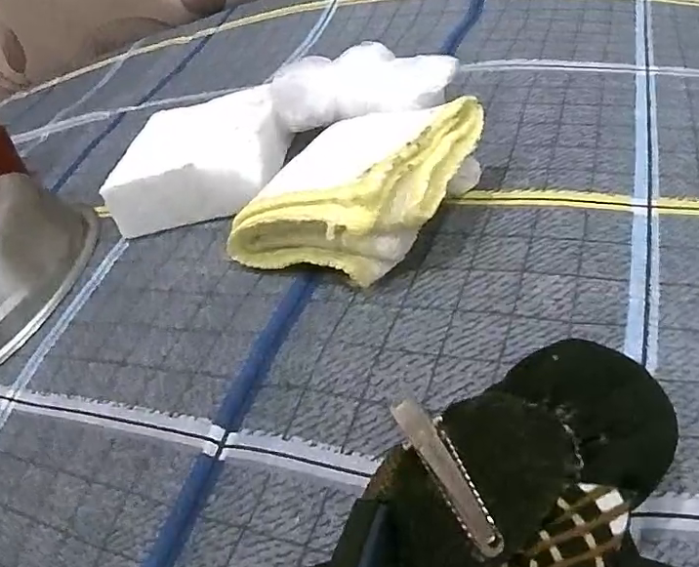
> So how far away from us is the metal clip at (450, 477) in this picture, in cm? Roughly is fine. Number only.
10
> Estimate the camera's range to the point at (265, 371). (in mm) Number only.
170
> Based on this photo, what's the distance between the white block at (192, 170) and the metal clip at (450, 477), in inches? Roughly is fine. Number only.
7
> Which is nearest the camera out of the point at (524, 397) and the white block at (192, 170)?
point at (524, 397)
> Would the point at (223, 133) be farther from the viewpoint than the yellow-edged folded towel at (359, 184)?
Yes
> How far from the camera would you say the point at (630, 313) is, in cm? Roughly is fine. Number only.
15
